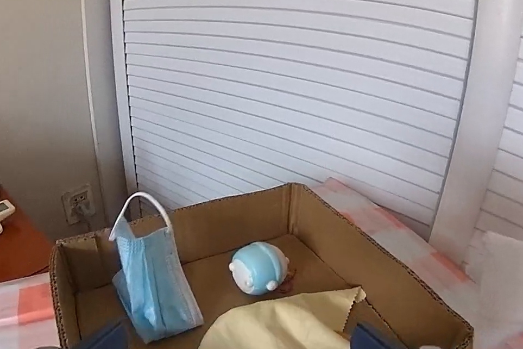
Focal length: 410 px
After exchanging the two side halves of this picture, would the left half contain the blue face mask? No
Hooking the cardboard box at 403,273 and towing it rightward across the picture would take it which way, away from the centre or toward the centre? Away from the centre
Someone sees this photo directly on a screen. Which half, right or left, should they look at to find the blue face mask? Left
